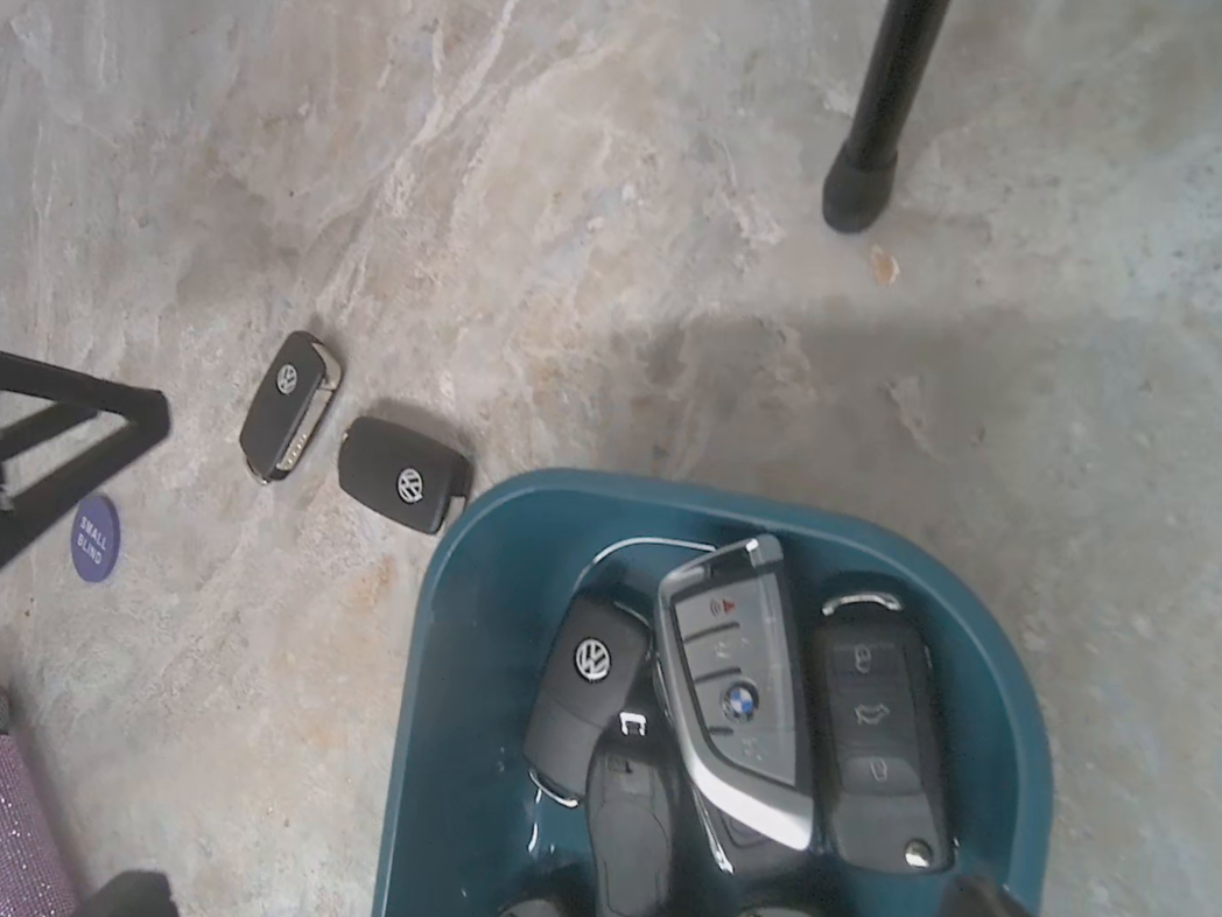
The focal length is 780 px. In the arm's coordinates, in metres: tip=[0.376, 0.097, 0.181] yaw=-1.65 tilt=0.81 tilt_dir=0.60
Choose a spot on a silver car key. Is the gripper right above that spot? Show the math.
Silver car key: at (730, 686)
Going straight down, the gripper lands at: (843, 719)
Error right in the image ≈ -0.028 m
Error up in the image ≈ 0.007 m
Image right, in the arm's axes = (cos(yaw), sin(yaw)) = (cos(-1.65), sin(-1.65)) = (-0.079, -0.997)
Image up, in the arm's axes = (-sin(yaw), cos(yaw)) = (0.997, -0.079)
Move = error right × image right + error up × image up = -0.028 × (-0.079, -0.997) + 0.007 × (0.997, -0.079) = (0.009, 0.027) m
Target = tip + move = (0.376, 0.097) + (0.009, 0.027) = (0.385, 0.124) m
Distance to move = √(0.009² + 0.027²) = 0.028 m
Lined up (within 0.02 m)? 0.028 ≥ 0.02, so no
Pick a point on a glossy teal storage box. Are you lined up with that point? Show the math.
Glossy teal storage box: at (480, 841)
Going straight down, the gripper lands at: (843, 719)
Error right in the image ≈ -0.123 m
Error up in the image ≈ -0.050 m
Image right, in the arm's axes = (cos(yaw), sin(yaw)) = (cos(-1.65), sin(-1.65)) = (-0.079, -0.997)
Image up, in the arm's axes = (-sin(yaw), cos(yaw)) = (0.997, -0.079)
Move = error right × image right + error up × image up = -0.123 × (-0.079, -0.997) + (-0.050) × (0.997, -0.079) = (-0.040, 0.127) m
Target = tip + move = (0.376, 0.097) + (-0.040, 0.127) = (0.336, 0.224) m
Distance to move = √((-0.040)² + 0.127²) = 0.133 m
Lined up (within 0.02 m)? 0.133 ≥ 0.02, so no
